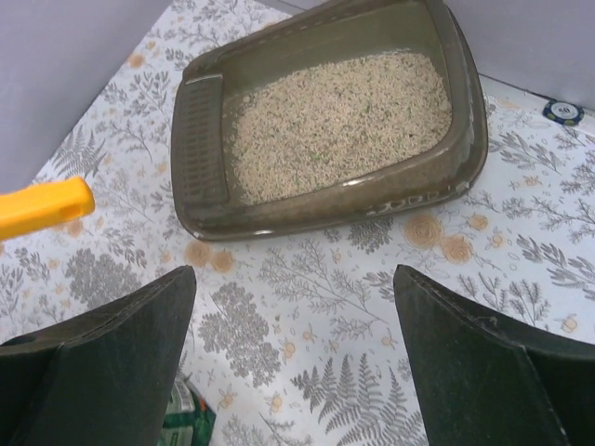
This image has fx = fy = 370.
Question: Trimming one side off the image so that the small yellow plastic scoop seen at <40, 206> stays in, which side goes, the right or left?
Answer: right

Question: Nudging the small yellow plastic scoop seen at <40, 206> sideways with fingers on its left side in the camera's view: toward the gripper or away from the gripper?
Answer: toward the gripper

